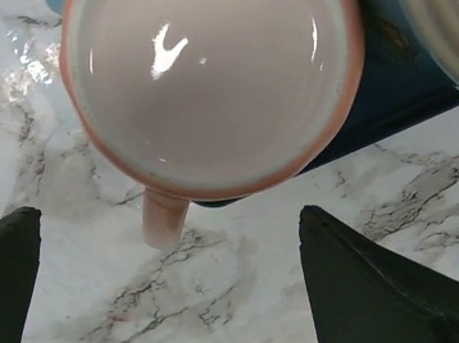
Splitting the image down the middle and listing items per half, on which half's list, right or left, does the navy tray seen at (x=398, y=97) appear?
right
To centre the navy tray seen at (x=398, y=97) in the photo, should the navy tray seen at (x=398, y=97) be slid left or right, as seen from the camera?
left
